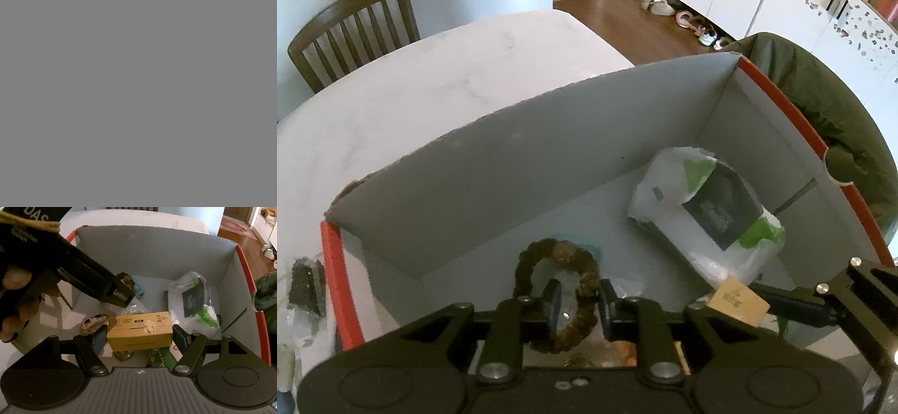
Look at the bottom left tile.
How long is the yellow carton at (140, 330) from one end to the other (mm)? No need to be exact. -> 58
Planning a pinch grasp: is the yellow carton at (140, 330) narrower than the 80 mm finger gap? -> yes
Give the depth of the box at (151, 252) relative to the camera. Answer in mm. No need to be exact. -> 229
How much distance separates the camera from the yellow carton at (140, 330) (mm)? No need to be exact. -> 122
